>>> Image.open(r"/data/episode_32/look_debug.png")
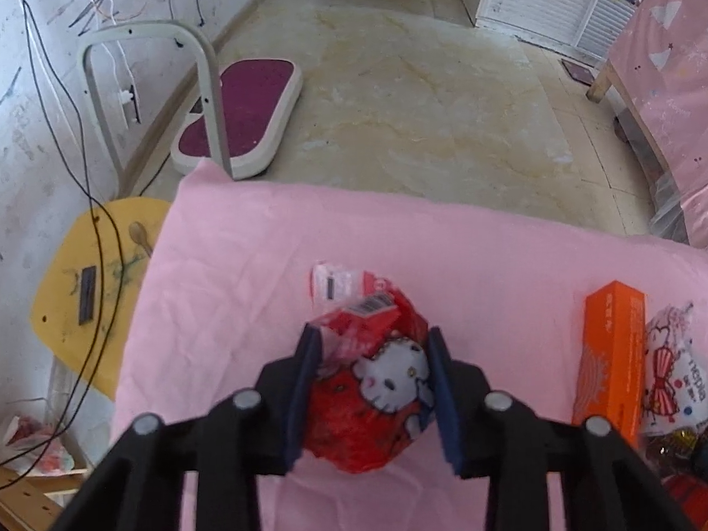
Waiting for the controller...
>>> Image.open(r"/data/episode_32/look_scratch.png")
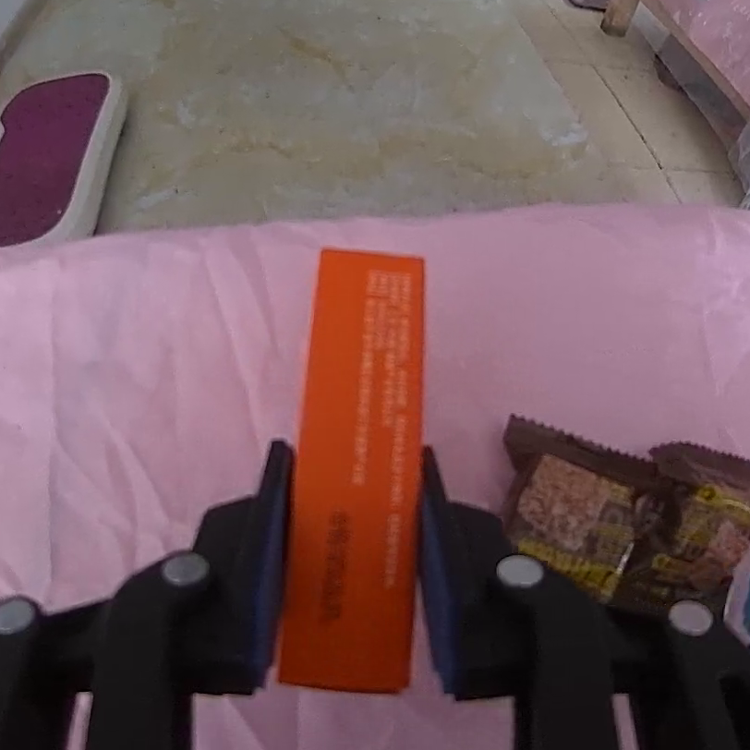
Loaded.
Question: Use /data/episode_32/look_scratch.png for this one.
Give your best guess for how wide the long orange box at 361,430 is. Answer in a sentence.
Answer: Edge to edge, the long orange box at 361,430 spans 23 millimeters.

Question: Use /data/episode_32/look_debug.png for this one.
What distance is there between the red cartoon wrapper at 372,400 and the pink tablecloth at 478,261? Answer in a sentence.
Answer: A string stretched from the red cartoon wrapper at 372,400 to the pink tablecloth at 478,261 would measure 82 millimeters.

